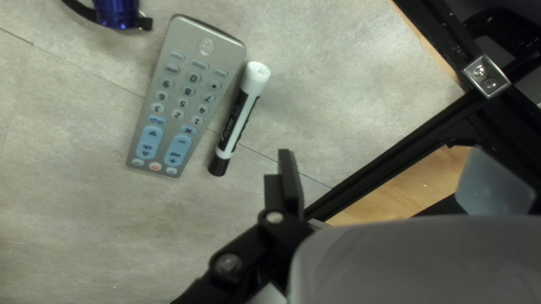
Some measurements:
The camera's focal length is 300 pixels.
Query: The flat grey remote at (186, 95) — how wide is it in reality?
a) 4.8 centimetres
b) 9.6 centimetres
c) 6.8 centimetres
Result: a
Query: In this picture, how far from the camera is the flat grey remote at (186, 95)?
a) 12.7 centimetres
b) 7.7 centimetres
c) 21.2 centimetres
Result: c
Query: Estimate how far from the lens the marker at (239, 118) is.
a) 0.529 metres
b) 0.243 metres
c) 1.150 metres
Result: b
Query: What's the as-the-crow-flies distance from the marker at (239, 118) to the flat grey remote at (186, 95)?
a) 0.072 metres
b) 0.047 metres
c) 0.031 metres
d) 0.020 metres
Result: b
